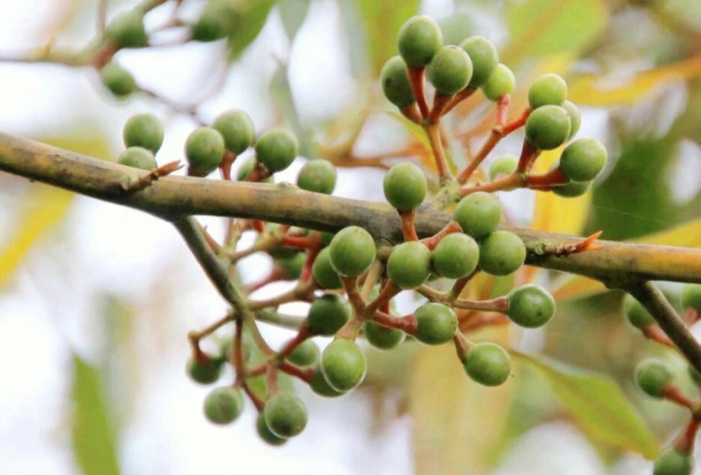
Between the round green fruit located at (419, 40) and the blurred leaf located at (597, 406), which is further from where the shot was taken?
the blurred leaf

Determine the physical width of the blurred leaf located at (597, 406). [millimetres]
11 mm

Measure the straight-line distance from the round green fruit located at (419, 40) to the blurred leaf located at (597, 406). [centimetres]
10.5 cm

